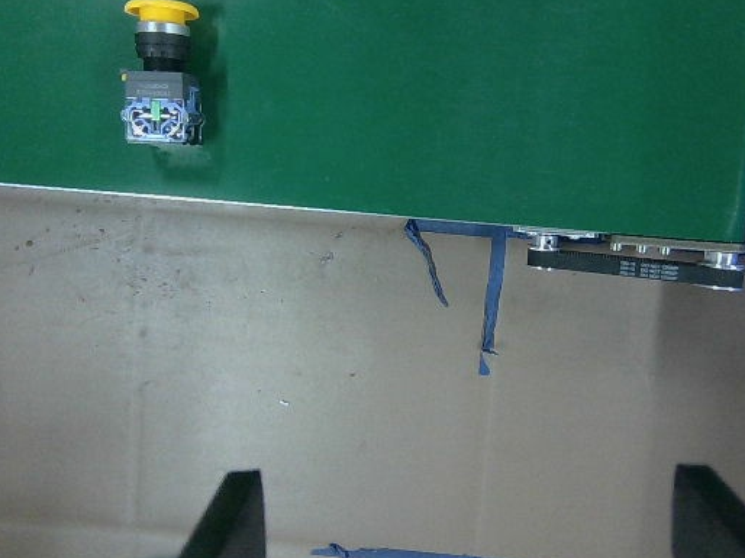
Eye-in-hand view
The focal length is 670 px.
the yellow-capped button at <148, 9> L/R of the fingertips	left
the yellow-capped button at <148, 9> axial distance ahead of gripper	0.229 m
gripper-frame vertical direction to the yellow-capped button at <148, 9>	up
